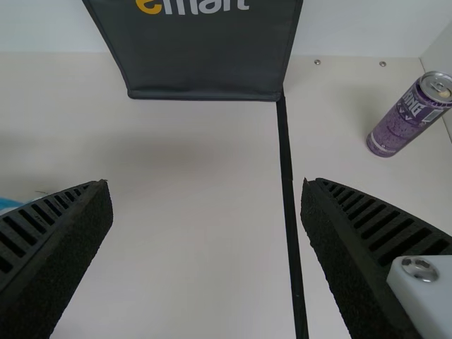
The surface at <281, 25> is 15.8 cm above the work surface.
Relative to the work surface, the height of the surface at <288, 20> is 16.7 cm.
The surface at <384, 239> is 35.7 cm above the work surface.
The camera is 43.4 cm above the work surface.
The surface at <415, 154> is 0.0 cm above the work surface.
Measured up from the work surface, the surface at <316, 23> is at 7.3 cm.
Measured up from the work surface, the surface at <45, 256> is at 35.9 cm.
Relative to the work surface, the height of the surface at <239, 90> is 1.9 cm.
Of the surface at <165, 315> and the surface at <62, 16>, the surface at <165, 315> is lower.
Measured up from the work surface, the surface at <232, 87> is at 2.8 cm.
